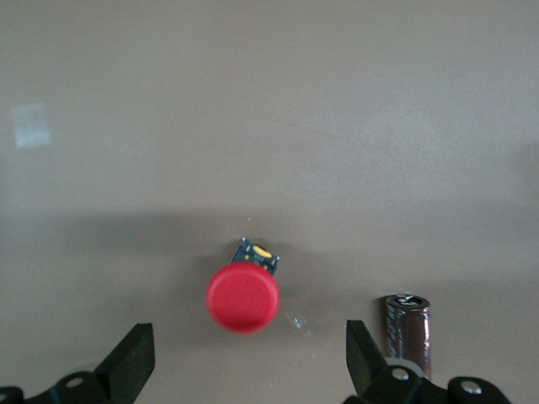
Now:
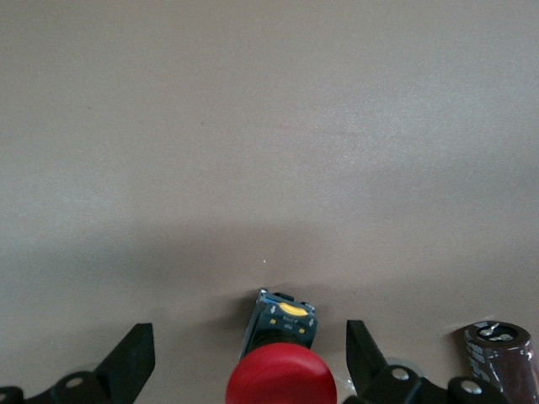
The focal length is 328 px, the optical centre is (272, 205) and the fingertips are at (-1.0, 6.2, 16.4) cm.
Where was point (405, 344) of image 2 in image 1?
[343, 300]
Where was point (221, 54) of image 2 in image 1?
[244, 57]
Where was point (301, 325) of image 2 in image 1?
[266, 263]
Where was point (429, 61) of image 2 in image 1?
[400, 91]
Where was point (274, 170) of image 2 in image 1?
[269, 152]
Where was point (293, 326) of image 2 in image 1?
[260, 263]
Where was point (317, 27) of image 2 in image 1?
[320, 49]
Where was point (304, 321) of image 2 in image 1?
[268, 261]
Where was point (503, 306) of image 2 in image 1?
[420, 285]
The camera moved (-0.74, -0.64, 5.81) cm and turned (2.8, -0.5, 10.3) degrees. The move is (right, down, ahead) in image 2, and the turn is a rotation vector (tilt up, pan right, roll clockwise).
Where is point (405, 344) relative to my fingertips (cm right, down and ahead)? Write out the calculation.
In image 1: (343, 300)
Lens distortion: small
Corrected for the turn = (343, 300) rotated by (-2.8, 0.5, -10.3) degrees = (365, 303)
Shift in y = 303 - 344 = -41 px
Pixels from centre = 303 - 205 = 98 px
Depth = (focal length · move down - pixels from centre · move ahead) / shift = (328 · (-0.64) - 98 · 5.81) / (-41) = (-209.92 - 569.38) / (-41) = -779.3 / (-41) = 19.0 cm
Right of the camera ≈ 7.8 cm
Down from the camera ≈ 8.2 cm
Offset = (right, down, depth) - fingertips = (7.8, 8.2, 19.0) - (-1.0, 6.2, 16.4) = (8.8, 2.0, 2.6) cm
Between the fingers? no
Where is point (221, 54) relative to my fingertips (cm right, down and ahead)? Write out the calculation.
In image 1: (244, 57)
Lens distortion: small
Corrected for the turn = (244, 57) rotated by (-2.8, 0.5, -10.3) degrees = (223, 83)
Shift in y = 83 - 54 = 29 px
Pixels from centre = 83 - 205 = -122 px
Depth = (focal length · move down - pixels from centre · move ahead) / shift = (328 · (-0.64) - (-122) · 5.81) / 29 = (-209.92 - (-708.82)) / 29 = 498.9 / 29 = 17.2 cm
Right of the camera = (x - centre x) · depth / focal length = (221 - 272) · 17.2 / 328 = -2.7 cm
Down from the camera = (y - centre y) · depth / focal length = (54 - 205) · 17.2 / 328 = -7.9 cm
Offset = (right, down, depth) - fingertips = (-2.7, -7.9, 17.2) - (-1.0, 6.2, 16.4) = (-1.7, -14.1, 0.8) cm
Between the fingers? no
